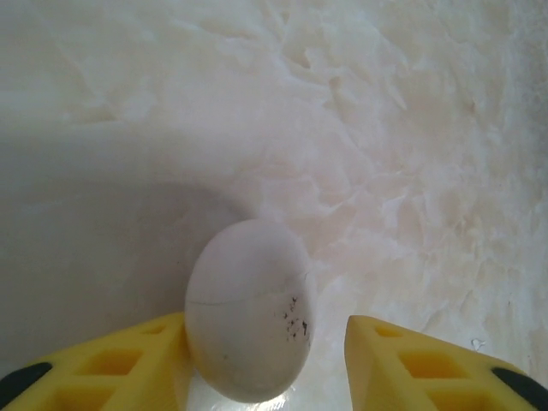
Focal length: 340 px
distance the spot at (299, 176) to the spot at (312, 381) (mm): 78
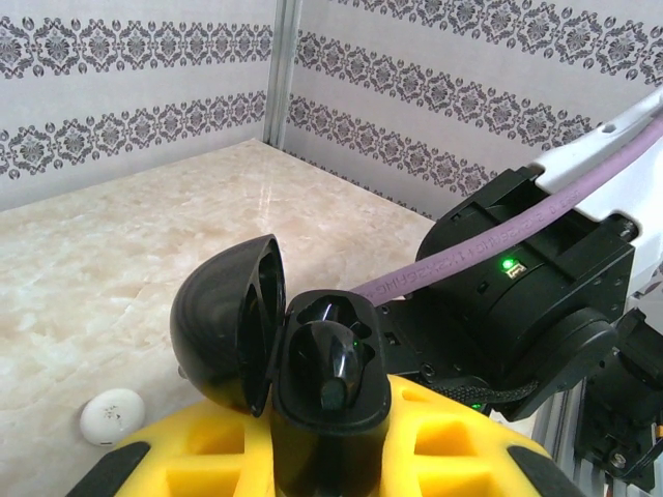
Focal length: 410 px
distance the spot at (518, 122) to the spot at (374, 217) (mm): 294
